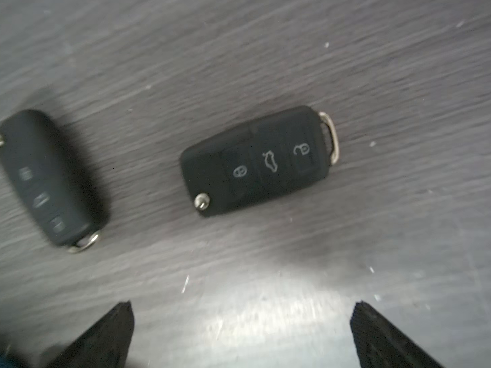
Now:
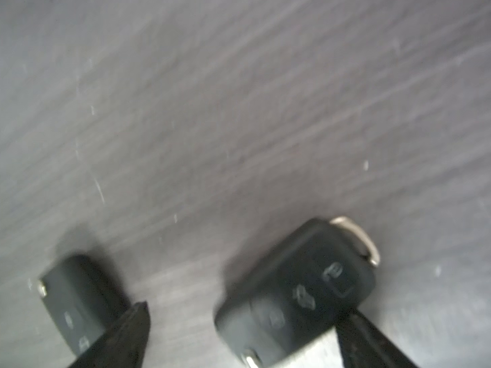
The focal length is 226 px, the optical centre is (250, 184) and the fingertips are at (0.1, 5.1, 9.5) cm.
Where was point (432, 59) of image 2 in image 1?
out of view
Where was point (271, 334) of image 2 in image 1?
[229, 183]
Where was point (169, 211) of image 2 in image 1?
[142, 79]
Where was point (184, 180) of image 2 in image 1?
[160, 49]
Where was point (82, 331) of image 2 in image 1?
[40, 185]
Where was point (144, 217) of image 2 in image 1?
[115, 83]
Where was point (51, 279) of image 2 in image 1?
[10, 130]
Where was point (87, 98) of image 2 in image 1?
out of view
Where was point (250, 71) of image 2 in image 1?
out of view
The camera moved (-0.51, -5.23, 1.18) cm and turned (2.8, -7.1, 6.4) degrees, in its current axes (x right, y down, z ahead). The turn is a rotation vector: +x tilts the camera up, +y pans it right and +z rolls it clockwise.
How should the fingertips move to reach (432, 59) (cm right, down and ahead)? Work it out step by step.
Same point in image 1: out of view, so can't triangulate
Estimated depth ≈ 8.1 cm
Right of the camera ≈ 6.5 cm
Down from the camera ≈ -4.2 cm
Offset = (right, down, depth) - fingertips = (6.5, -4.2, 8.1) - (0.1, 5.1, 9.5) = (6.4, -9.3, -1.4) cm
Would the fingertips close on that exact spot? no
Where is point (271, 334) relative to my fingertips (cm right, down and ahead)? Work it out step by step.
Same point in image 1: (229, 183)
Lens distortion: small
Without the rotation = (229, 183) rotated by (-2.8, 7.1, -6.4) degrees = (258, 195)
Parallax in y = 195 - 334 = -139 px
Pixels from centre = 195 - 184 = 11 px
Depth = (focal length * move down - pixels from centre * move ahead) / parallax = (226 * (-5.23) - 11 * 1.18) / (-139) = (-1181.98 - 12.98) / (-139) = -1194.96 / (-139) = 8.6 cm
Right of the camera ≈ 0.8 cm
Down from the camera ≈ 5.3 cm
Offset = (right, down, depth) - fingertips = (0.8, 5.3, 8.6) - (0.1, 5.1, 9.5) = (0.7, 0.2, -0.9) cm
Would the fingertips close on that exact spot? yes
